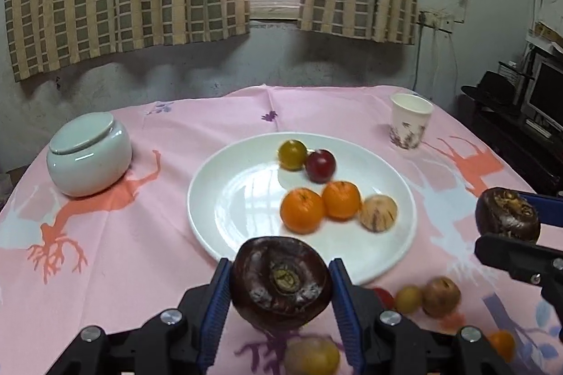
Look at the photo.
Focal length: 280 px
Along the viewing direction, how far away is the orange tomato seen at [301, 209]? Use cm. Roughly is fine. 27 cm from the camera.
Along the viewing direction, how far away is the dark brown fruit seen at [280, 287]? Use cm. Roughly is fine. 10 cm from the camera.
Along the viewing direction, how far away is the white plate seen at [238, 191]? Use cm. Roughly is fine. 34 cm from the camera.
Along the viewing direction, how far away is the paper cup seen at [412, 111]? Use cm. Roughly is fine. 37 cm from the camera.
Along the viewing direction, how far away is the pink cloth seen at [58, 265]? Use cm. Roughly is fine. 23 cm from the camera.
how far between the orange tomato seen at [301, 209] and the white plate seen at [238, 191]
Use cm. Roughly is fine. My estimate is 10 cm.
